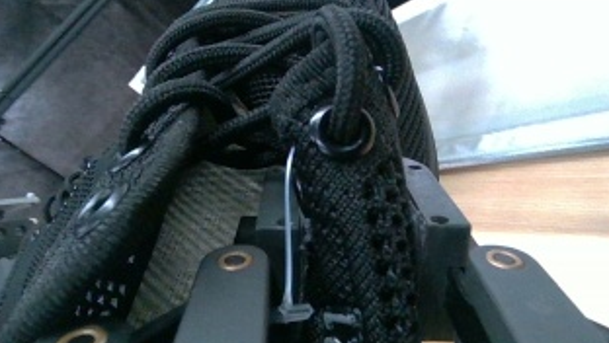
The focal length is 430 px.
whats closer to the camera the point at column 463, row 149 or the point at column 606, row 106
The point at column 606, row 106

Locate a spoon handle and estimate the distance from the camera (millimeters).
Not in this picture

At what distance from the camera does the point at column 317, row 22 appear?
88 mm

